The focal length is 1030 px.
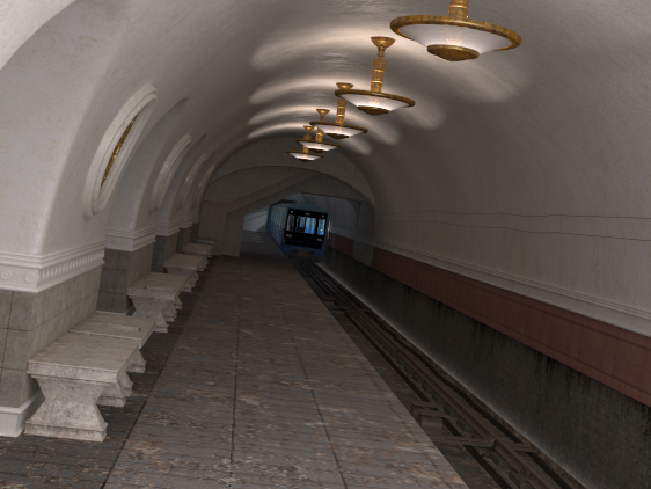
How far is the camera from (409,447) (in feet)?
27.3

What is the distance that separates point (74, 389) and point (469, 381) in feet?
39.2

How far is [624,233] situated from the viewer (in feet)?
36.5

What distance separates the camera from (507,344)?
634 inches

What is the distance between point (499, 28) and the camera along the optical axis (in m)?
7.31

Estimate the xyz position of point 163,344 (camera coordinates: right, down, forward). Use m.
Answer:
(-1.88, 1.17, 12.19)

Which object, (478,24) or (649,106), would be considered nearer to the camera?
(478,24)

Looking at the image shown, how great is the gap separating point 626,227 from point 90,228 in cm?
566

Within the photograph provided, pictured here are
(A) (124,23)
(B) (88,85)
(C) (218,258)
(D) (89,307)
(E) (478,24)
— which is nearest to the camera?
(A) (124,23)

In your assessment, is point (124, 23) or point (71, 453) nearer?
point (124, 23)

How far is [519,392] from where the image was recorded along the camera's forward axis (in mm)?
15164

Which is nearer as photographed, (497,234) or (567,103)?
(567,103)

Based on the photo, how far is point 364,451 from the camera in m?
7.99

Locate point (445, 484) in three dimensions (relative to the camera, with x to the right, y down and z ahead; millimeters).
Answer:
(844, 1683, 7260)

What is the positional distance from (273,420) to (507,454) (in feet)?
16.5

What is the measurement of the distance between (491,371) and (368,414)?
7745 mm

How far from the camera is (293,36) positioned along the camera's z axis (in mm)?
11791

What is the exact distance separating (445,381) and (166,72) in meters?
11.3

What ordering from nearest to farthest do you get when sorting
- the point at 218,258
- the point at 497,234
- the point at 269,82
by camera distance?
1. the point at 269,82
2. the point at 497,234
3. the point at 218,258

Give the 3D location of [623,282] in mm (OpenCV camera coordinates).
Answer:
(3301, 418, 11252)

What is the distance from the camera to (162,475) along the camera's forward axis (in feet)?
21.6

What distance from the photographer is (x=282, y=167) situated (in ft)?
107

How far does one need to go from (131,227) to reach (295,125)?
567 inches
